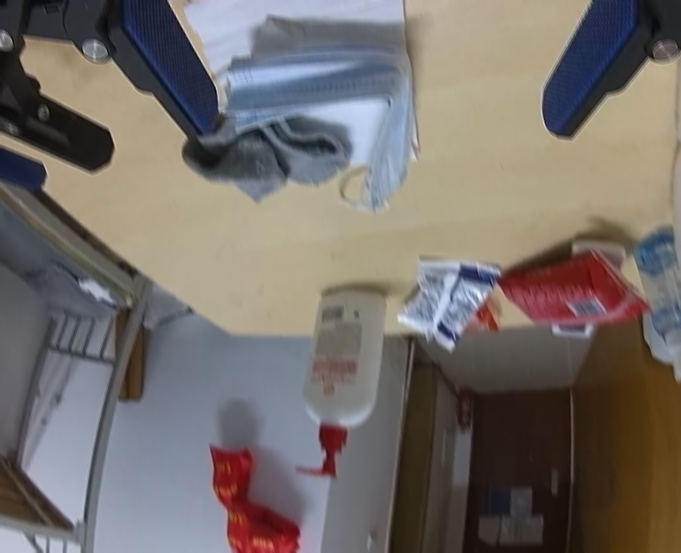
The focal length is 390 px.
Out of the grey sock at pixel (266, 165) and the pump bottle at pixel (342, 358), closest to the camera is the grey sock.
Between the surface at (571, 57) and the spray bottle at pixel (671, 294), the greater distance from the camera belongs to the spray bottle at pixel (671, 294).
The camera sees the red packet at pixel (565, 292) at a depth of 27.4cm.
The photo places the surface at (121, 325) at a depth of 203.3cm.
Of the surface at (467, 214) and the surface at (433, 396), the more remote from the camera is the surface at (433, 396).
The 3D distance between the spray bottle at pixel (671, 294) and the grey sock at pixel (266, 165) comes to 32.0cm.
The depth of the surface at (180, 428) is 187.3cm.
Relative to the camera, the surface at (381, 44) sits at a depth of 16.7cm.
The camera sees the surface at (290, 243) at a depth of 36.3cm.
